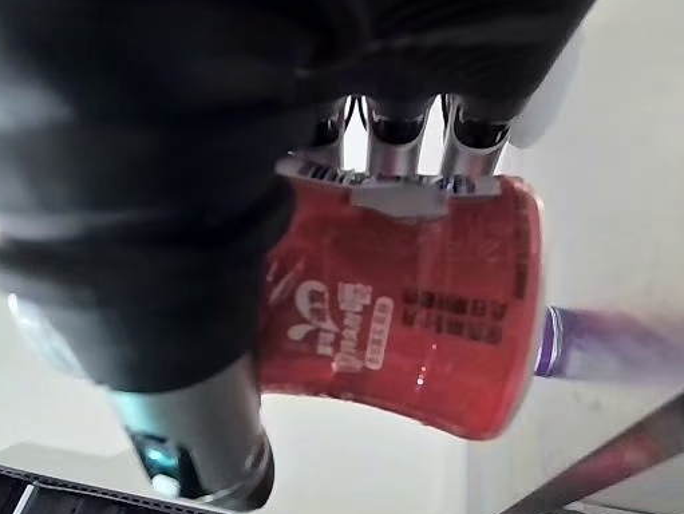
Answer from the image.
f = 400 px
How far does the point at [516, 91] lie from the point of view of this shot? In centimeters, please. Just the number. 8.4
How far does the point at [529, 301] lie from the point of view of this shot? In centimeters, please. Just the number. 8.9
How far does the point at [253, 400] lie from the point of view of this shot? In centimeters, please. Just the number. 7.8
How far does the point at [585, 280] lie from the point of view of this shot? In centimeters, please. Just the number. 27.2
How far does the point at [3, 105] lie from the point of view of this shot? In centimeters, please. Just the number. 4.2
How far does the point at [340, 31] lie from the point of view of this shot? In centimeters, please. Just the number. 5.7
